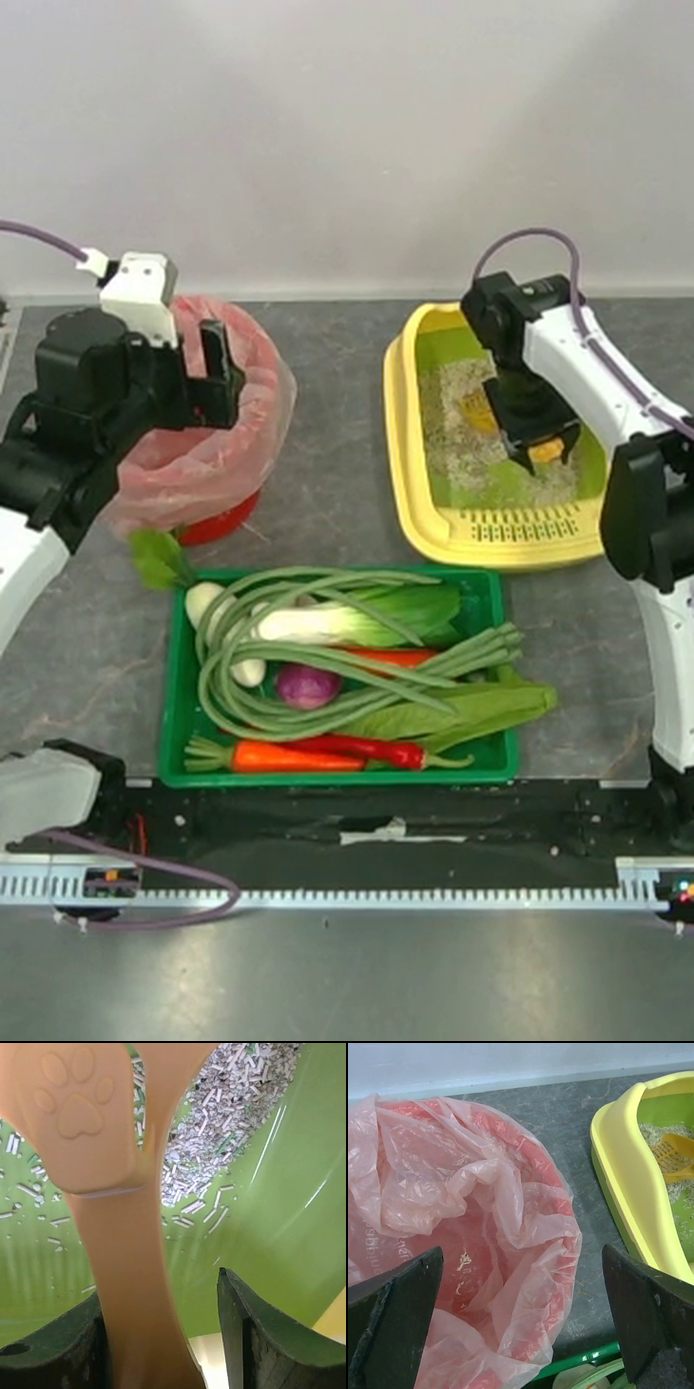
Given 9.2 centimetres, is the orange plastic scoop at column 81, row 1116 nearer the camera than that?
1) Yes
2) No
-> 1
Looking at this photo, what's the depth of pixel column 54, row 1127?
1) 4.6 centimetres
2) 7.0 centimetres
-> 2
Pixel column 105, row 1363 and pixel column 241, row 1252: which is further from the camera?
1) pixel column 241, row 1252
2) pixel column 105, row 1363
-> 1
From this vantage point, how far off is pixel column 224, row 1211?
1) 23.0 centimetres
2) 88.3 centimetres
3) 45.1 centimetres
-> 1
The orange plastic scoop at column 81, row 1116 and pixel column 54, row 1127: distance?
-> 0.6 centimetres
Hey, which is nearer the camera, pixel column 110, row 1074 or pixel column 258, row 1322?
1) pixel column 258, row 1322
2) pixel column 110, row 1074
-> 2
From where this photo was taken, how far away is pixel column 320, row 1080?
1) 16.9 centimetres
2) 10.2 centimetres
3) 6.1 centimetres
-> 1
